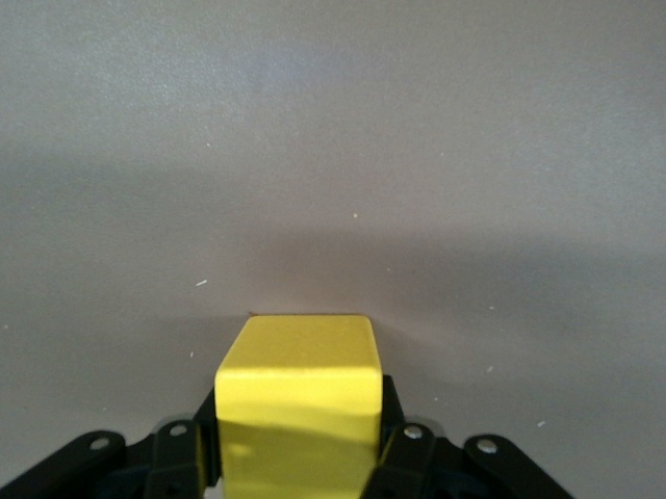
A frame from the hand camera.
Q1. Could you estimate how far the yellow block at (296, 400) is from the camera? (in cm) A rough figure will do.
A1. 12cm

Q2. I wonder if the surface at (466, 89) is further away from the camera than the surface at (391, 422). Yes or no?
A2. yes

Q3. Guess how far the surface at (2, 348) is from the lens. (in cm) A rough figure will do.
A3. 17cm

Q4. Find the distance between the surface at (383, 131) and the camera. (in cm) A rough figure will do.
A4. 15cm

